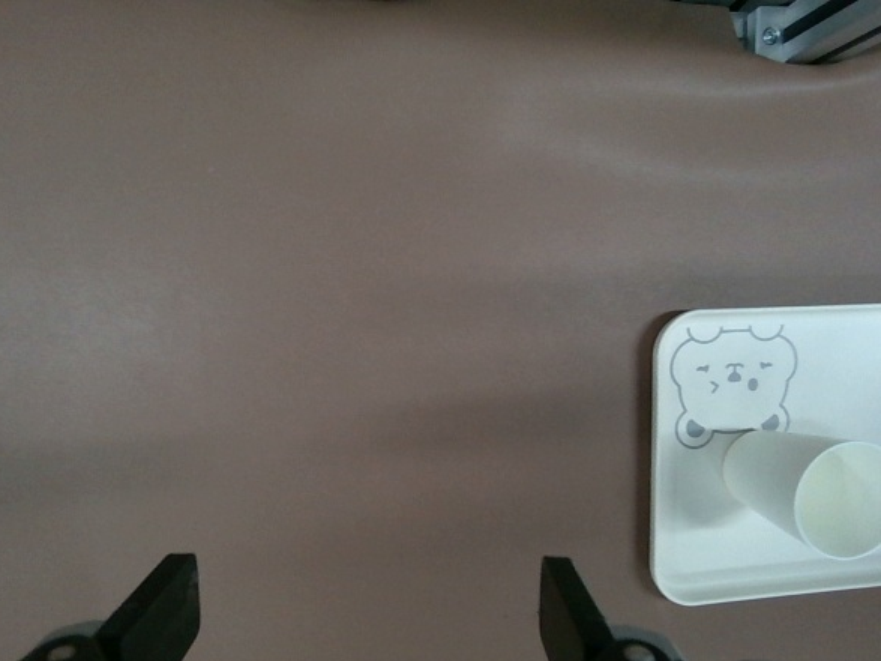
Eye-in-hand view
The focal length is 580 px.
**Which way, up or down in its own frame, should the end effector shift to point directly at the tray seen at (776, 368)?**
Up.

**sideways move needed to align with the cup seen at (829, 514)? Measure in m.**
Right: 0.29 m.

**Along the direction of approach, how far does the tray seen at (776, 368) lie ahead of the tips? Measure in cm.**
27 cm.

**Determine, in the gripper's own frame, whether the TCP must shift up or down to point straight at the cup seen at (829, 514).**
Down.

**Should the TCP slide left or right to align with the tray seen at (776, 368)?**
Right.

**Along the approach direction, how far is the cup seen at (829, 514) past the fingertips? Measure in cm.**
21 cm.

